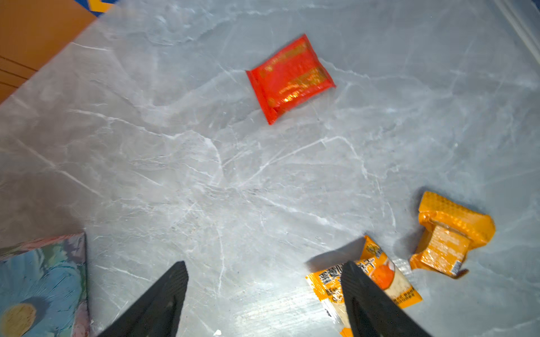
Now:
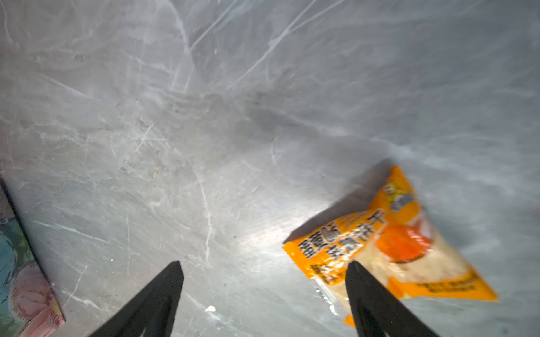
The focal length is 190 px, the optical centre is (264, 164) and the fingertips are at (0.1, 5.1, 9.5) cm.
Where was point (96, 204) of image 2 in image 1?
[148, 251]
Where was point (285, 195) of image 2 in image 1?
[267, 244]
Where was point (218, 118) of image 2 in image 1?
[233, 200]
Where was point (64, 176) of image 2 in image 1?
[130, 232]
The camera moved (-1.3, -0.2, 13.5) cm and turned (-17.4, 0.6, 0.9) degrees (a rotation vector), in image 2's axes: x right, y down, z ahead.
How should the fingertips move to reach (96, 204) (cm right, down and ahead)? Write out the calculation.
Match in image 1: (148, 251)
Lens distortion: small
Corrected for the turn = (148, 251) rotated by (17.4, -0.6, -0.9) degrees = (156, 190)
Parallax in x = 156 - 96 = 60 px
Pixels from centre = 156 - 264 = -108 px
Depth = (focal length * move right - pixels from centre * move ahead) / parallax = (190 * (-1.3) - (-108) * 13.5) / 60 = (-247 - (-1458)) / 60 = 1211 / 60 = 20.2 cm
Right of the camera: about -17.9 cm
Down from the camera: about 4.0 cm
Offset = (right, down, depth) - fingertips = (-17.9, 4.0, 20.2) - (0.1, 5.1, 9.5) = (-18.0, -1.1, 10.7) cm
Between the fingers? no
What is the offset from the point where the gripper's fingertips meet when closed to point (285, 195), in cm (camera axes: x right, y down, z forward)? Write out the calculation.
Match in image 1: (267, 244)
Lens distortion: small
Corrected for the turn = (267, 244) rotated by (17.4, -0.6, -0.9) degrees = (266, 182)
Parallax in x = 266 - 285 = -19 px
Pixels from centre = 266 - 264 = 2 px
Depth = (focal length * move right - pixels from centre * move ahead) / parallax = (190 * (-1.3) - 2 * 13.5) / (-19) = (-247 - 27) / (-19) = -274 / (-19) = 14.4 cm
Right of the camera = (x - centre x) * depth / focal length = (285 - 264) * 14.4 / 190 = 1.6 cm
Down from the camera = (y - centre y) * depth / focal length = (195 - 164) * 14.4 / 190 = 2.3 cm
Offset = (right, down, depth) - fingertips = (1.6, 2.3, 14.4) - (0.1, 5.1, 9.5) = (1.5, -2.8, 4.9) cm
Between the fingers? no
